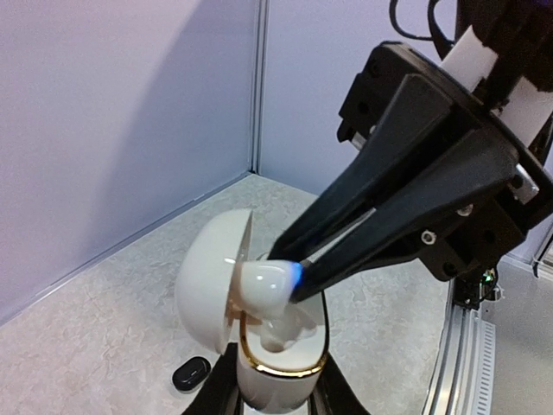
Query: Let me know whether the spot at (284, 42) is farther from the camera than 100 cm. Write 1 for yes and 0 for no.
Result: 0
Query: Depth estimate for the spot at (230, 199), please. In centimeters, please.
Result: approx. 86.9 cm
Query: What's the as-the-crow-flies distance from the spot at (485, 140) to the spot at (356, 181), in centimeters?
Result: approx. 4.9 cm
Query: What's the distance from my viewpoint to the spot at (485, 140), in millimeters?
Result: approx. 79 mm
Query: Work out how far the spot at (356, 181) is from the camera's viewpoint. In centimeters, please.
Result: approx. 8.0 cm
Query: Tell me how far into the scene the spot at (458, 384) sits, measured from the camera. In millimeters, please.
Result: approx. 376 mm
